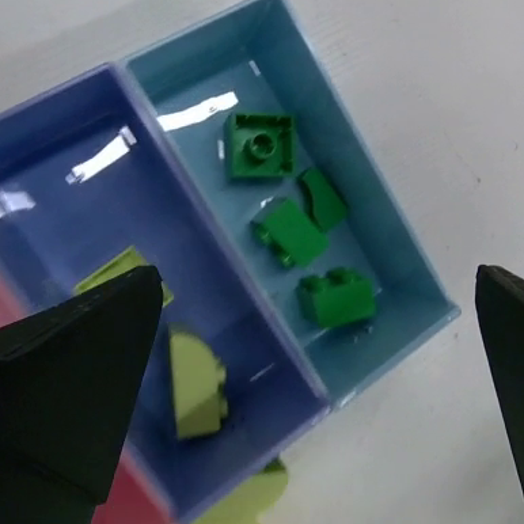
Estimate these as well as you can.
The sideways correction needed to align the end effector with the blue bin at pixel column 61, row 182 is 12.6 centimetres to the left.
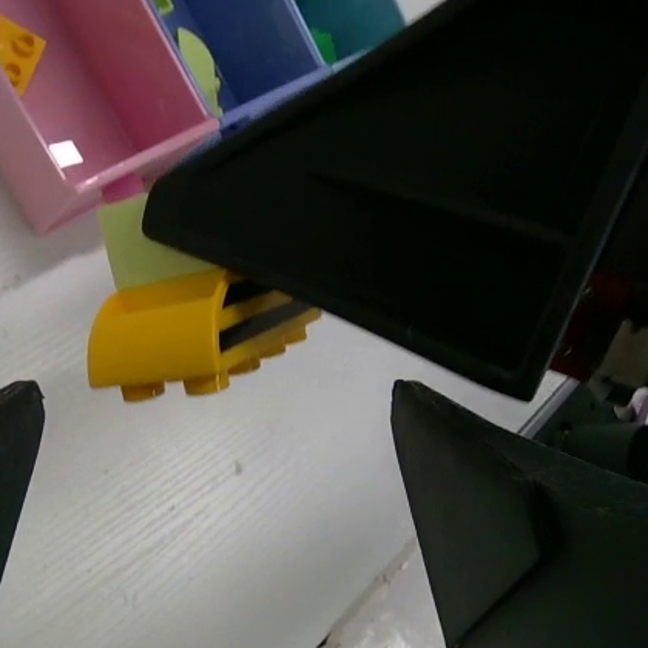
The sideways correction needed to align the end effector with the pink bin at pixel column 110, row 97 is 5.8 centimetres to the left.
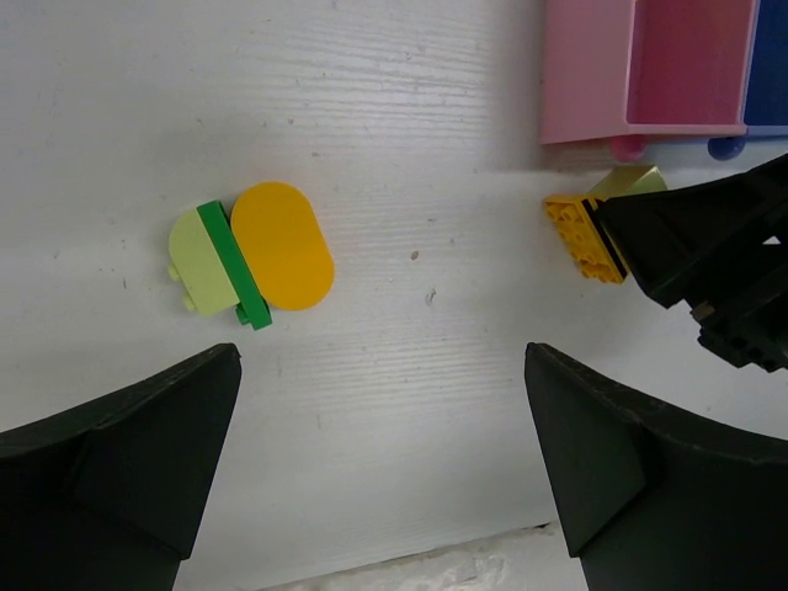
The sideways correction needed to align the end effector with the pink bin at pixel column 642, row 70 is 15.9 centimetres to the right.
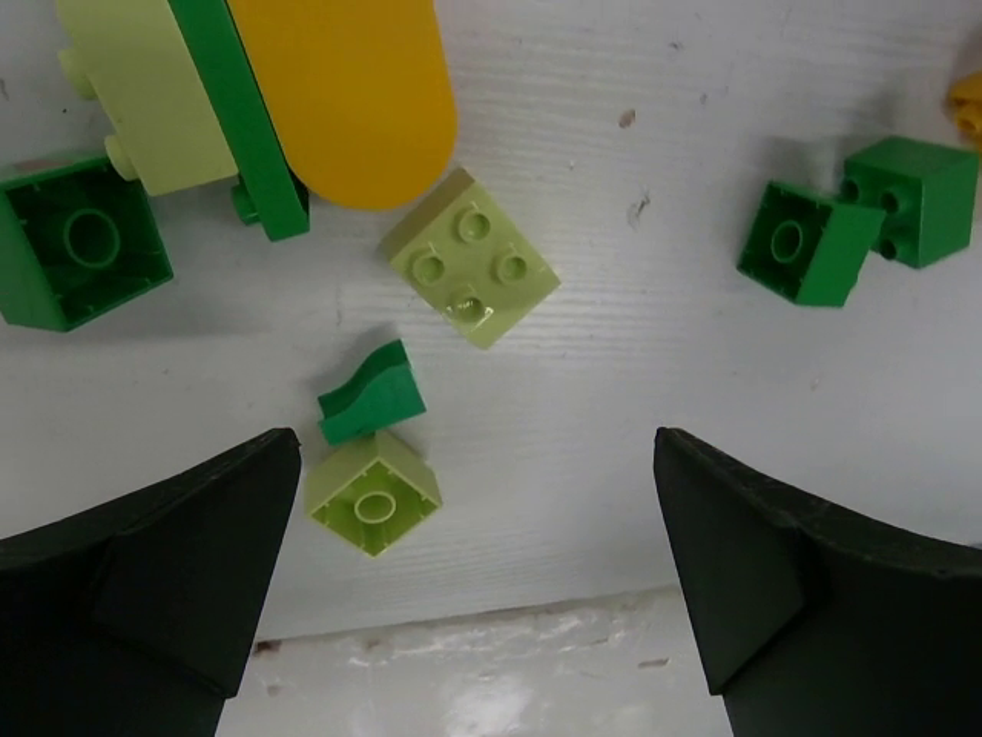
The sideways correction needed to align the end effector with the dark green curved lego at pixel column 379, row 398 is 2.9 centimetres to the left.
